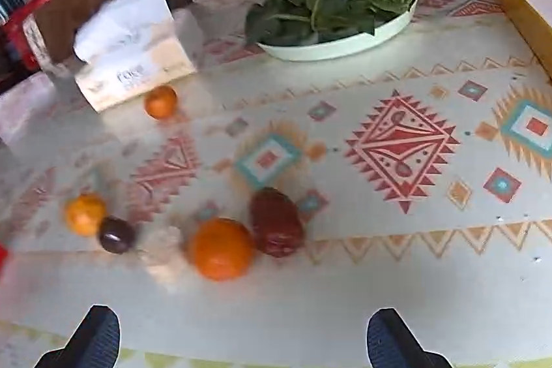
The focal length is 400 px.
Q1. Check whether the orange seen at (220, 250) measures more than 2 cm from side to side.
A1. yes

